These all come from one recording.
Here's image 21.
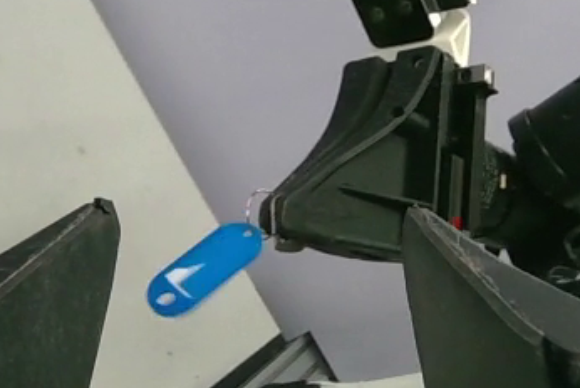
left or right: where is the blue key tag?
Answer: left
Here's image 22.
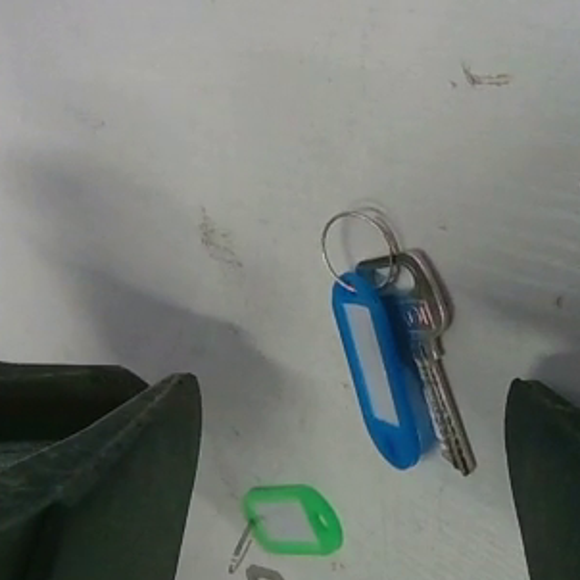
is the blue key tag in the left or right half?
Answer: right
